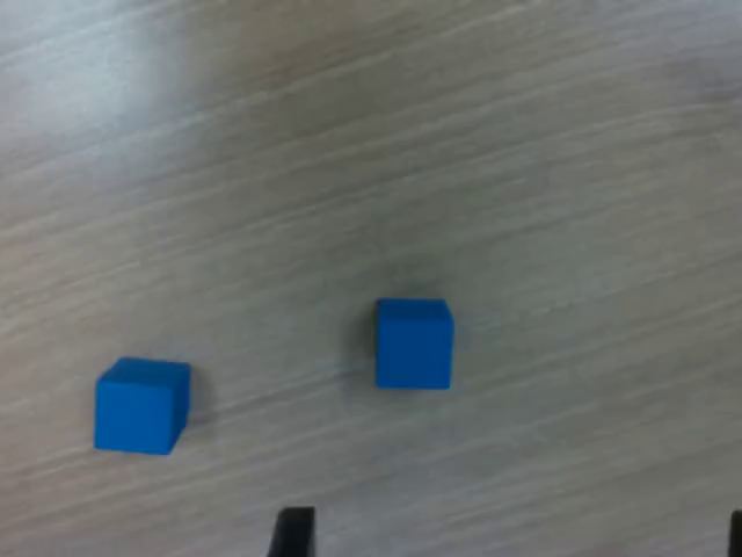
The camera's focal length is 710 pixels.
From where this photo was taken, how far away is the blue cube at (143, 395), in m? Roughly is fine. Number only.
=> 0.24
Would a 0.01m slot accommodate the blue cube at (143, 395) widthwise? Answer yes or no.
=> No.
